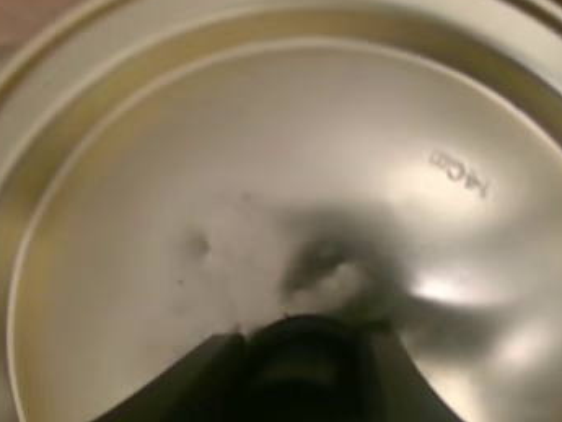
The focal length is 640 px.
Measured from the camera, the spot at pixel (365, 175) is 139 mm away.
The photo places the spot at pixel (326, 103) at a depth of 138 mm.
Along the camera's viewing axis, the spot at pixel (487, 360) is 138 mm out.
Of the spot at pixel (352, 369) and the spot at pixel (240, 168), the one with the larger depth is the spot at pixel (240, 168).
The camera sees the spot at pixel (437, 318) at a depth of 139 mm.
